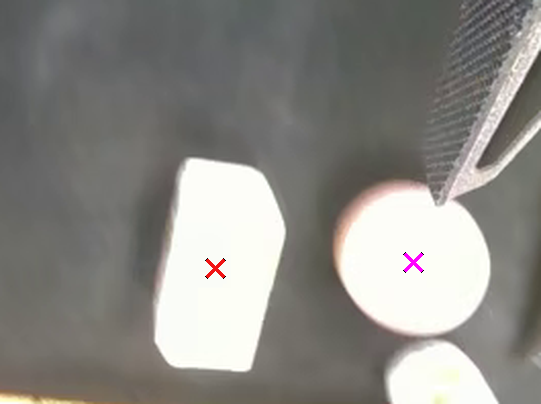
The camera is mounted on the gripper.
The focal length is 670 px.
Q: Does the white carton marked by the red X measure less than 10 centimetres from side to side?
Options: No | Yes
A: Yes
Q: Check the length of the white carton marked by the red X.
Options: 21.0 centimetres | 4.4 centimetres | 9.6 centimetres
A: 9.6 centimetres
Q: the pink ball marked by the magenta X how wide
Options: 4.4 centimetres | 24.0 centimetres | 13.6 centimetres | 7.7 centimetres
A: 7.7 centimetres
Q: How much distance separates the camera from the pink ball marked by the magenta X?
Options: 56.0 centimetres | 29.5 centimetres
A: 29.5 centimetres
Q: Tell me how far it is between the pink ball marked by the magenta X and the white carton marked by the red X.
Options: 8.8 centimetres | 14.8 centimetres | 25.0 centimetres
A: 8.8 centimetres
